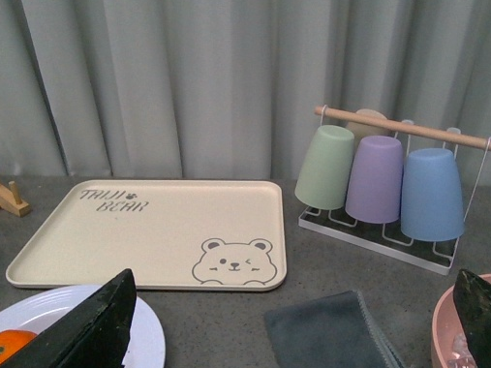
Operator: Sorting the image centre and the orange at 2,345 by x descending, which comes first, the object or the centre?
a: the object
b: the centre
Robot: b: the centre
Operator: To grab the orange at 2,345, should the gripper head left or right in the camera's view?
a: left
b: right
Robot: a: left
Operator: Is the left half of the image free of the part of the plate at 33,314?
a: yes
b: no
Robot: b: no
